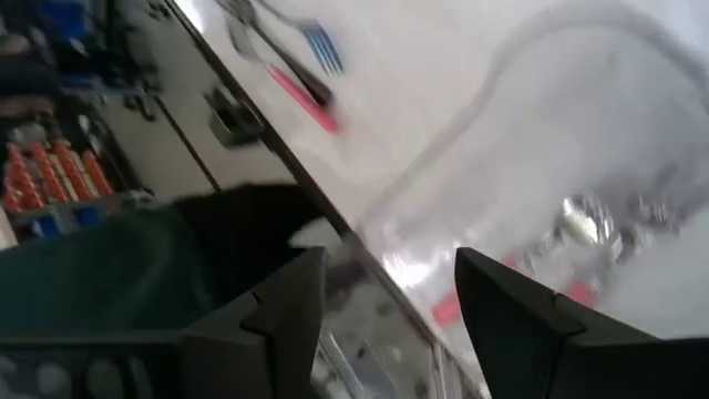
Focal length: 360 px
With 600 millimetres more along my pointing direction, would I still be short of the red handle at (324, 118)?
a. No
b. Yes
a.
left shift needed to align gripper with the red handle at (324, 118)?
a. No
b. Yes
b.
